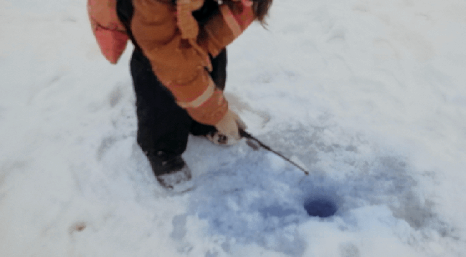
- What is the distance between the camera and the black snow pants at (165, 109)?
a: 4.38m b: 18.59m c: 9.03m d: 2.13m
- d
- how far between the white glove at (228, 129) and the black winter boot at (170, 171)
a: 0.41m b: 0.65m
- a
- Could you tell me the width of the thin fishing rod at (268, 149)?
a: 0.05m b: 0.04m c: 0.02m d: 0.03m
- c
- The black winter boot at (170, 171) — how long is it?
a: 0.16m b: 0.27m c: 0.09m
- b
